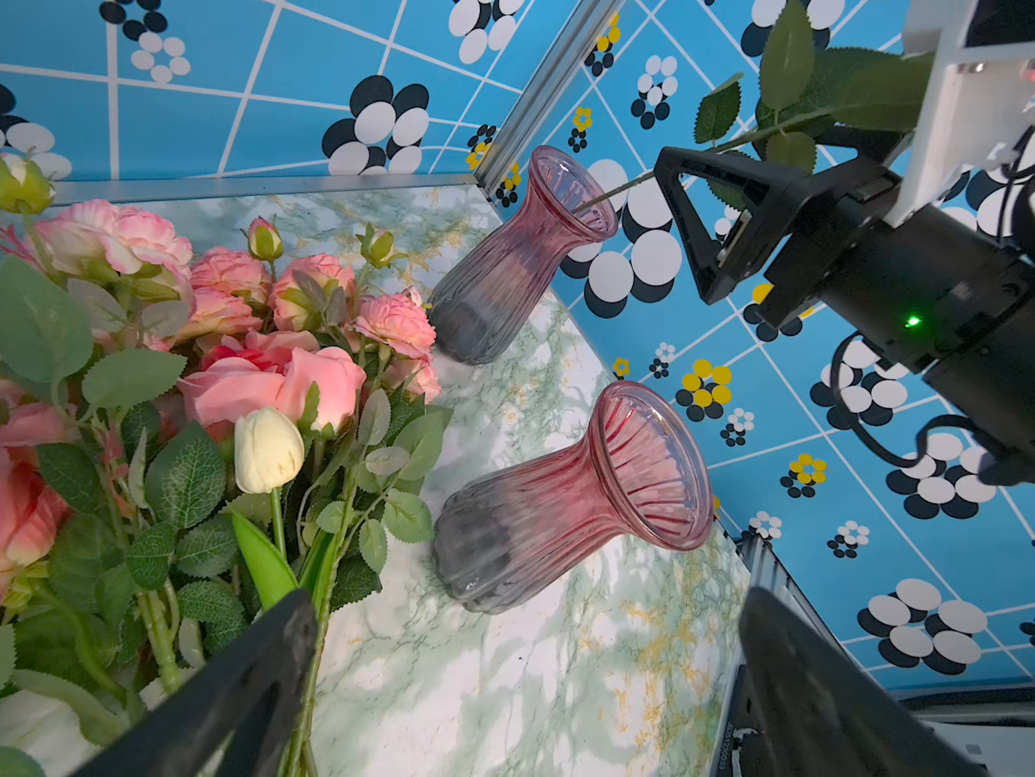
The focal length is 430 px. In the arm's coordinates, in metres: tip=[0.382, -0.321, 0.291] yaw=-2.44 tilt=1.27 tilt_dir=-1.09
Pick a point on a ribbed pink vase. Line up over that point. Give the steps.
Ribbed pink vase: at (483, 298)
Where the gripper would land: (253, 717)
Offset right in the picture ≈ 0.078 m
Offset up in the picture ≈ 0.320 m
Picture right, in the arm's axes = (cos(yaw), sin(yaw)) = (cos(-2.44), sin(-2.44)) = (-0.764, -0.645)
Picture up, in the arm's axes = (-sin(yaw), cos(yaw)) = (0.645, -0.764)
Move = offset right × picture right + offset up × picture up = 0.078 × (-0.764, -0.645) + 0.320 × (0.645, -0.764) = (0.147, -0.295) m
New position = tip + move = (0.382, -0.321) + (0.147, -0.295) = (0.529, -0.616) m
Length of the move = √(0.147² + (-0.295)²) = 0.330 m
Lined up already (within 0.02 m)? 0.330 ≥ 0.02, so no
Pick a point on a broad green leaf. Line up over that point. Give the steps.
Broad green leaf: at (39, 330)
Where the gripper would land: (253, 717)
Offset right in the picture ≈ -0.164 m
Offset up in the picture ≈ 0.123 m
Picture right, in the arm's axes = (cos(yaw), sin(yaw)) = (cos(-2.44), sin(-2.44)) = (-0.764, -0.645)
Picture up, in the arm's axes = (-sin(yaw), cos(yaw)) = (0.645, -0.764)
Move = offset right × picture right + offset up × picture up = -0.164 × (-0.764, -0.645) + 0.123 × (0.645, -0.764) = (0.205, 0.012) m
New position = tip + move = (0.382, -0.321) + (0.205, 0.012) = (0.587, -0.309) m
Length of the move = √(0.205² + 0.012²) = 0.205 m
Lined up already (within 0.02 m)? 0.205 ≥ 0.02, so no
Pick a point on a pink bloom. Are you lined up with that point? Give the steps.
Pink bloom: at (392, 322)
Where the gripper would land: (253, 717)
Offset right in the picture ≈ -0.006 m (as if seen from straight overhead; perspective puts the point's pixel right of the landing spot)
Offset up in the picture ≈ 0.227 m
Picture right, in the arm's axes = (cos(yaw), sin(yaw)) = (cos(-2.44), sin(-2.44)) = (-0.764, -0.645)
Picture up, in the arm's axes = (-sin(yaw), cos(yaw)) = (0.645, -0.764)
Move = offset right × picture right + offset up × picture up = -0.006 × (-0.764, -0.645) + 0.227 × (0.645, -0.764) = (0.151, -0.170) m
New position = tip + move = (0.382, -0.321) + (0.151, -0.170) = (0.533, -0.491) m
Length of the move = √(0.151² + (-0.170)²) = 0.227 m
Lined up (within 0.02 m)? 0.227 ≥ 0.02, so no
